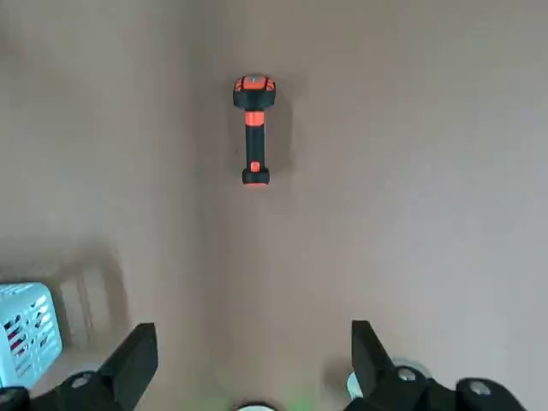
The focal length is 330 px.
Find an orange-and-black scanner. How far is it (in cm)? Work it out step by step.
Position in the image: (253, 94)
Endpoints: (254, 74), (254, 184)
Size in the image = 184 − 74 = 110 px
Real size ≈ 18.5 cm
Distance from the camera = focal length × real size ÷ size in the image = 330 × 18.5 ÷ 110 = 55.5 cm
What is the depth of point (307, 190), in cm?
64.0
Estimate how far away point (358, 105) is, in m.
0.612
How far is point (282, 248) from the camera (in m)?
0.661
